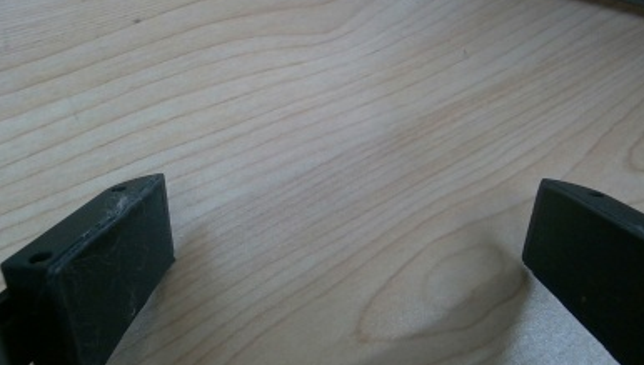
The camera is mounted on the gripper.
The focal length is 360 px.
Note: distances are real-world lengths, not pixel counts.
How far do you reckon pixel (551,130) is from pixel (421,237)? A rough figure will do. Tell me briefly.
About 60 mm, straight-line.
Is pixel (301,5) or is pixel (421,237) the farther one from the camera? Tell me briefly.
I think pixel (301,5).
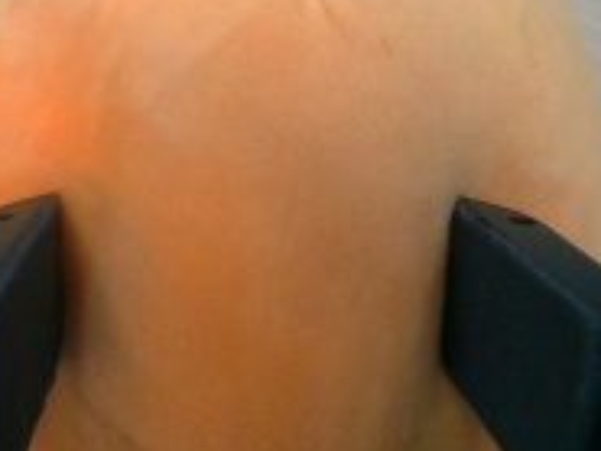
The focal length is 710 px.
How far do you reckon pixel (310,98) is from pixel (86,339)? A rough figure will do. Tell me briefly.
About 49 mm, straight-line.
